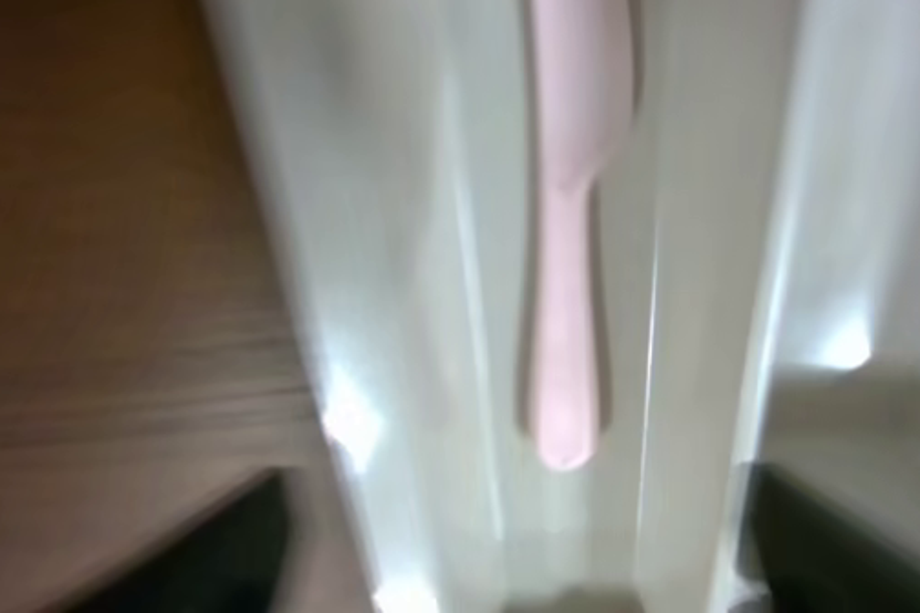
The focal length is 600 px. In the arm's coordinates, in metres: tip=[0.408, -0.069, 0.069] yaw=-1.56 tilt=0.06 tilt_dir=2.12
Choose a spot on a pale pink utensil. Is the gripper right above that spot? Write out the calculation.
Pale pink utensil: at (583, 35)
Spot straight below the gripper: (537, 275)
Gap right in the image ≈ 0.010 m
Gap up in the image ≈ 0.062 m
Image right, in the arm's axes = (cos(yaw), sin(yaw)) = (cos(-1.56), sin(-1.56)) = (0.011, -1.000)
Image up, in the arm's axes = (-sin(yaw), cos(yaw)) = (1.000, 0.011)
Move = gap right × image right + gap up × image up = 0.010 × (0.011, -1.000) + 0.062 × (1.000, 0.011) = (0.062, -0.009) m
Goal = tip + move = (0.408, -0.069) + (0.062, -0.009) = (0.470, -0.078) m
Length of the move = √(0.062² + (-0.009)²) = 0.063 m
Lined up (within 0.02 m)? 0.063 ≥ 0.02, so no
